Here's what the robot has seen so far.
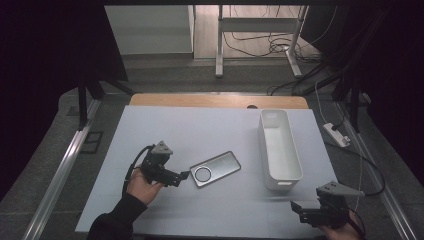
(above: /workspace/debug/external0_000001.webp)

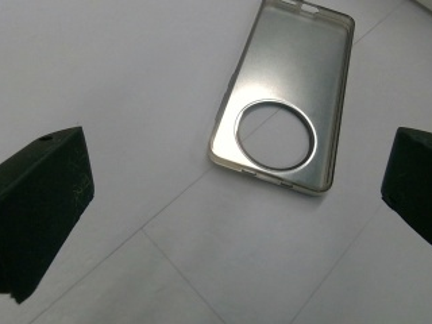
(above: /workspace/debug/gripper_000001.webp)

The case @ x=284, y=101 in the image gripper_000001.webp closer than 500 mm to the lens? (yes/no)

yes

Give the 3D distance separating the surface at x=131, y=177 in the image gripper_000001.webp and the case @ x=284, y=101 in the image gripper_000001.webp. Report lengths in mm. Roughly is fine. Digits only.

118

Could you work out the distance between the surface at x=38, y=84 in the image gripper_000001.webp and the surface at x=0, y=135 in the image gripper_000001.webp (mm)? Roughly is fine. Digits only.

42

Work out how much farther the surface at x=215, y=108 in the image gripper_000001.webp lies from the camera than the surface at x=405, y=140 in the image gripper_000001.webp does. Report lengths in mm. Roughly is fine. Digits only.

124

